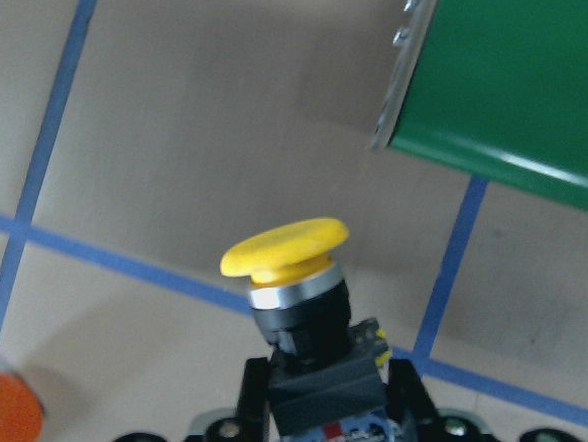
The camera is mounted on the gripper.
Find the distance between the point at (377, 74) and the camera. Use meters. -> It's roughly 0.26 meters from the lens.
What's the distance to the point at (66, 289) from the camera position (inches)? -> Maybe 11 inches.
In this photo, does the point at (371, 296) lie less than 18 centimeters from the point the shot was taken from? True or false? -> False
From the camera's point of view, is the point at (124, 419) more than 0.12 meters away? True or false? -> True
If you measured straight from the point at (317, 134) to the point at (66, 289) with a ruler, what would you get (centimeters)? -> About 17 centimeters.
